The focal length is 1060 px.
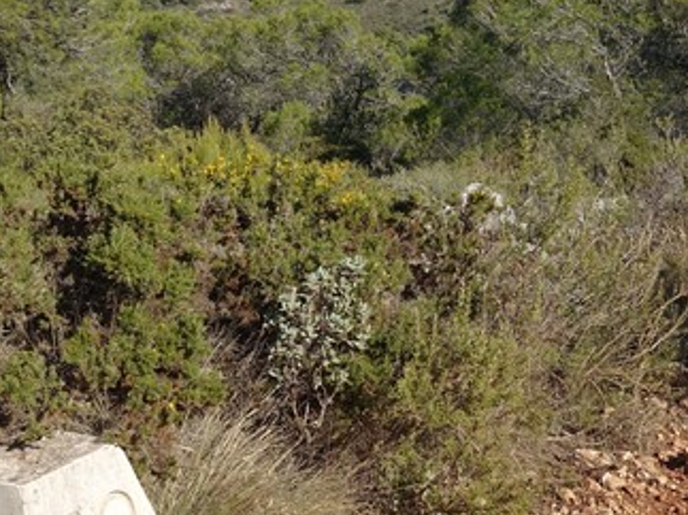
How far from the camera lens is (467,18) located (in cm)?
2049

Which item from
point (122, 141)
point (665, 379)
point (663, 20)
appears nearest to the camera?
point (665, 379)

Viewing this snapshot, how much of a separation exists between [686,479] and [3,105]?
56.3ft

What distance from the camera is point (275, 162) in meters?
5.12

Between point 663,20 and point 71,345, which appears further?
point 663,20

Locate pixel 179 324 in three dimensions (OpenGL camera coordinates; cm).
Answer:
(-60, -25, -409)

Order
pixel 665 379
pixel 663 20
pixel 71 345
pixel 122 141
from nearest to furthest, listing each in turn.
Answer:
1. pixel 71 345
2. pixel 665 379
3. pixel 122 141
4. pixel 663 20

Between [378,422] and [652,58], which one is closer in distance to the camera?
[378,422]

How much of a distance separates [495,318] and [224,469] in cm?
158

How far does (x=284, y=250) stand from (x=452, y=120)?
46.8 feet

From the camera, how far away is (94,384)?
153 inches

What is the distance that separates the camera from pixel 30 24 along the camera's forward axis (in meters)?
18.9

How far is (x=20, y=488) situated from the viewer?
131 inches

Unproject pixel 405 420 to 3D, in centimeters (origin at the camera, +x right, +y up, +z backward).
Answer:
(25, -66, -425)

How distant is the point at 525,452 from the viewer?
15.8ft

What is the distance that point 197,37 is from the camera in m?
25.5

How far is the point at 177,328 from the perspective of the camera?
4081 millimetres

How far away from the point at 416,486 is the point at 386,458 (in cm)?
16

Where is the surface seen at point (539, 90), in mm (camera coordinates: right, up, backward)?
(3050, 2601, -16217)

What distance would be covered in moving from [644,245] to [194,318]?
3.13 meters

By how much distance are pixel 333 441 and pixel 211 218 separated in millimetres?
1087

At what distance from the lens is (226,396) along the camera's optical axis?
4275 millimetres
